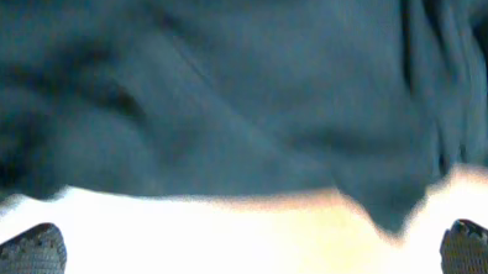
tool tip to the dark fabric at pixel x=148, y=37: 13.3 centimetres.
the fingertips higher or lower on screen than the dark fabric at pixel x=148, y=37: Lower.
